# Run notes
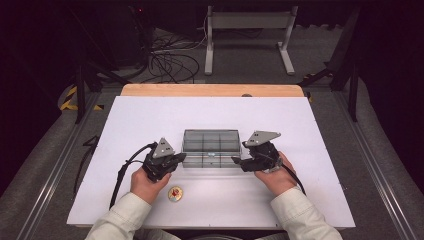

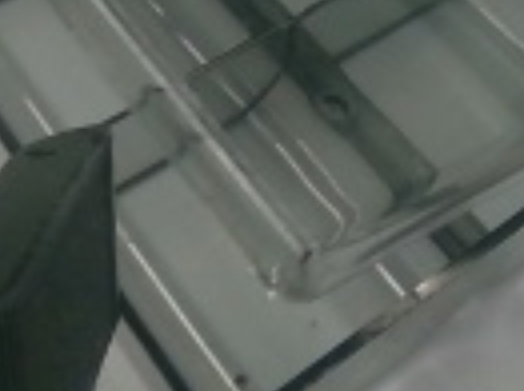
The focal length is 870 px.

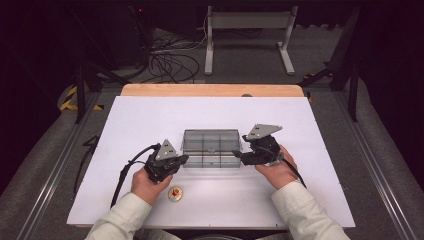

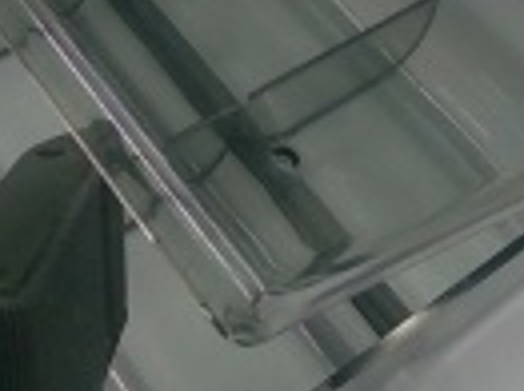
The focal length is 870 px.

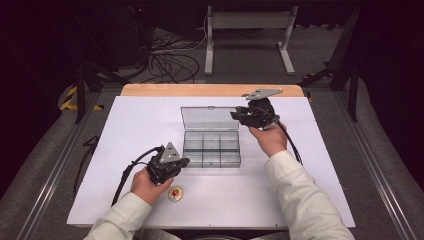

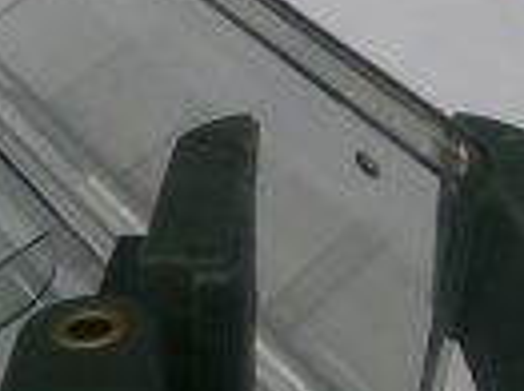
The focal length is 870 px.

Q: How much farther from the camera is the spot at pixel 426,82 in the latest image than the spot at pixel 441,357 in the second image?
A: 13.4 cm
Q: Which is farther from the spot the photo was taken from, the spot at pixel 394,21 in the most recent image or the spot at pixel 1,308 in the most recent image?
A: The spot at pixel 394,21 in the most recent image
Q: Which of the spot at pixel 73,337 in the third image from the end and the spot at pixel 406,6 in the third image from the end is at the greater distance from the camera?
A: The spot at pixel 406,6 in the third image from the end
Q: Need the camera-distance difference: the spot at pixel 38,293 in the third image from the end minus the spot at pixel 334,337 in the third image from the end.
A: -11.4 cm
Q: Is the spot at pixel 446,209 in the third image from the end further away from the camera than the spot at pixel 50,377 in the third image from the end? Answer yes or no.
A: Yes
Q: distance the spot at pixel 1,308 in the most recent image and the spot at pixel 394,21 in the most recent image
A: 17.2 cm
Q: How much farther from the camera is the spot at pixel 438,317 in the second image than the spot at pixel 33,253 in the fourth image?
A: 8.2 cm
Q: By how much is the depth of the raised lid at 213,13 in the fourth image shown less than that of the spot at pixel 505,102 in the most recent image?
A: 7.3 cm
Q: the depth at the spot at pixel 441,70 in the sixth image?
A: 30.6 cm
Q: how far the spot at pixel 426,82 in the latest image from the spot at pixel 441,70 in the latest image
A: 0.9 cm
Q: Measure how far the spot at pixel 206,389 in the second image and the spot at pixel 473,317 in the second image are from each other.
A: 5.4 cm
